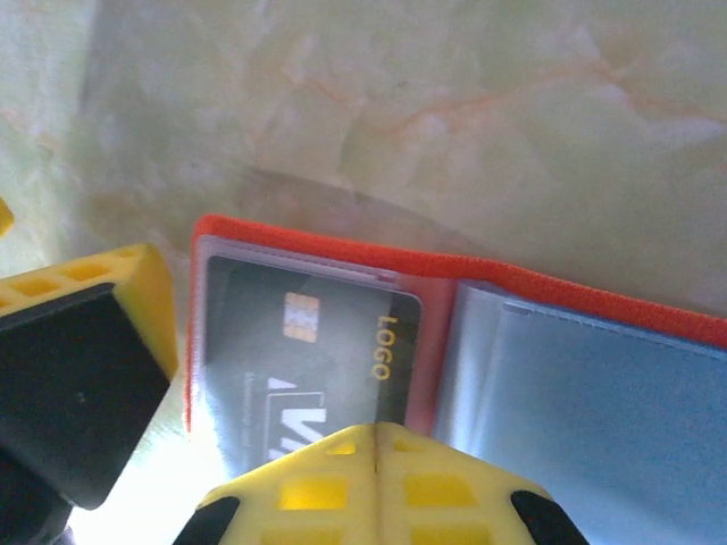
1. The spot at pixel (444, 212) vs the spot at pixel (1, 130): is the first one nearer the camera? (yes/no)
yes
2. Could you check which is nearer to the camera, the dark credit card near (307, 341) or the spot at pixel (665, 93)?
the spot at pixel (665, 93)
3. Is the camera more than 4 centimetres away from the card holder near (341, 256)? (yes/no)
yes
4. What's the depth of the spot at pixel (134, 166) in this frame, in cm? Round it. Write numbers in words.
sixteen centimetres
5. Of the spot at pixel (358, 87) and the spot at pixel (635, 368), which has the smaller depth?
the spot at pixel (635, 368)
